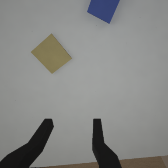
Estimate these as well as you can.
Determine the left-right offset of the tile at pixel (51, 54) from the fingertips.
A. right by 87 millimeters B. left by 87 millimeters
B
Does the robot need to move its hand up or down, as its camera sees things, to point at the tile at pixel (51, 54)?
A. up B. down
A
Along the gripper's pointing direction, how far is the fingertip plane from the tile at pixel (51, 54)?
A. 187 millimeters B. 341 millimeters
A
